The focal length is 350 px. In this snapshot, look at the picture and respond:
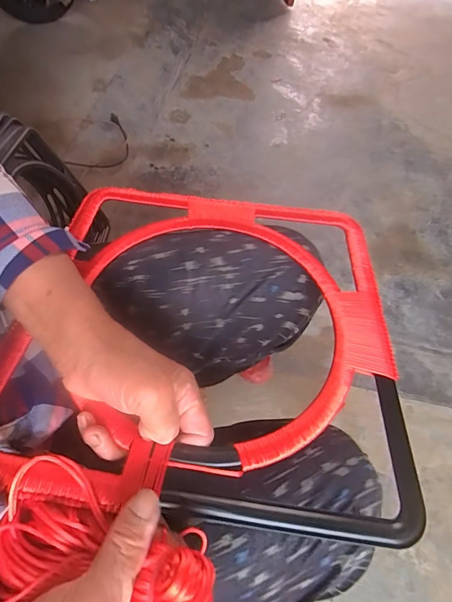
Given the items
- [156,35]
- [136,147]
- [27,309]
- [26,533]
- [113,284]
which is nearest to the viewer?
[26,533]

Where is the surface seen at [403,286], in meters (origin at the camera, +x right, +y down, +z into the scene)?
(0.476, -0.045, 0.996)

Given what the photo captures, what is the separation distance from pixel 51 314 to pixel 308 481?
10.22 inches

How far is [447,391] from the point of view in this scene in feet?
2.685

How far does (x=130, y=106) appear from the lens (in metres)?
1.271

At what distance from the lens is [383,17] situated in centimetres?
200.1

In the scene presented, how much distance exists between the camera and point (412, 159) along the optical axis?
1314mm

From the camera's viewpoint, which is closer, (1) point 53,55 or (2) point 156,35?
(1) point 53,55

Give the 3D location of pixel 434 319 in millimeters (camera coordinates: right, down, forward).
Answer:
(530, 44, 955)

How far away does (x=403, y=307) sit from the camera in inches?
38.11

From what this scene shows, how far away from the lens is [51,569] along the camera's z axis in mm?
208

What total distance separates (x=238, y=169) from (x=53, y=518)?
1115mm

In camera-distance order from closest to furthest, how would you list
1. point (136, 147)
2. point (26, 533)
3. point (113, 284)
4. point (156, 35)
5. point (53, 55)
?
point (26, 533) → point (113, 284) → point (136, 147) → point (53, 55) → point (156, 35)

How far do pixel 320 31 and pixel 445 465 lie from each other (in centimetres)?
211.6

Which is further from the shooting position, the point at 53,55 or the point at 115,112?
the point at 53,55

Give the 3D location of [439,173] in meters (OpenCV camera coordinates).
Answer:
(0.748, -0.456, 1.277)

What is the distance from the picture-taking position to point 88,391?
248mm

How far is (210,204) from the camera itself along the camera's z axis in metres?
0.427

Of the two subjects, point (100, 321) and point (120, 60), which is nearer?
point (100, 321)

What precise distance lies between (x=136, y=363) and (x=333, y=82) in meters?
1.834

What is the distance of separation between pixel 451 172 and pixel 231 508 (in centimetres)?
143.5

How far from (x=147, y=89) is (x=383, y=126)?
0.932 m

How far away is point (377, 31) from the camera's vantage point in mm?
1875
